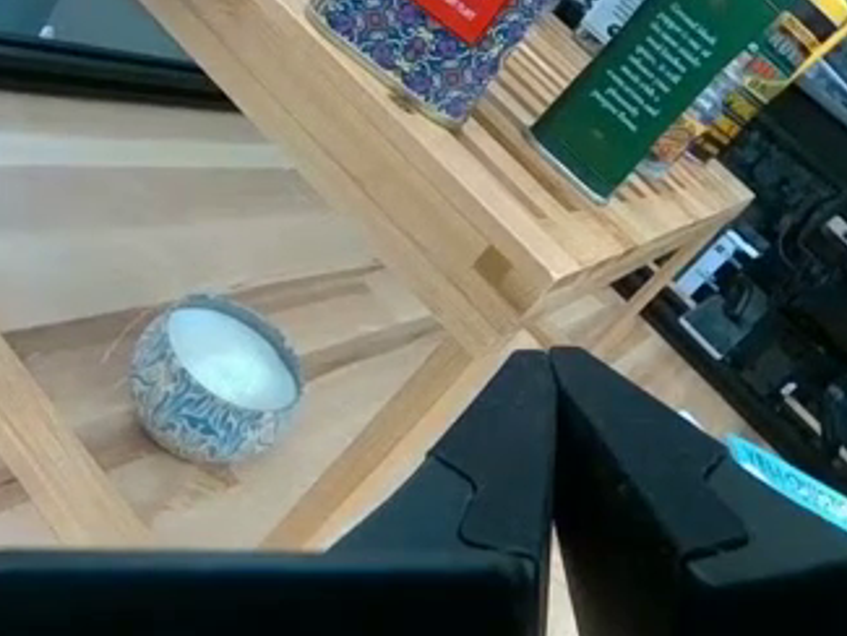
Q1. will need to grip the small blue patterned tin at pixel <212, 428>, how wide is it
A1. roughly 6.3 centimeters

